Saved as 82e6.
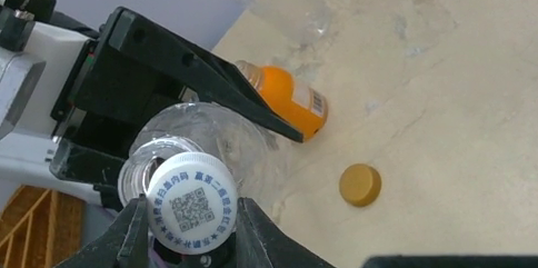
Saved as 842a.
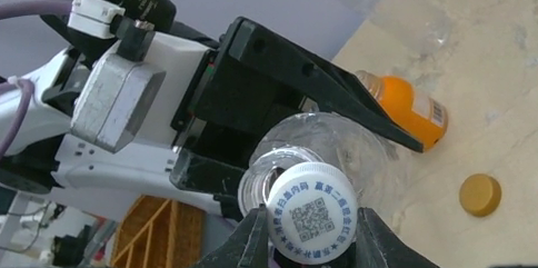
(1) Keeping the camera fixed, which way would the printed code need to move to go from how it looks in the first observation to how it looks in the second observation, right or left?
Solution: Right
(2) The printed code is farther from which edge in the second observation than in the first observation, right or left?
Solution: Left
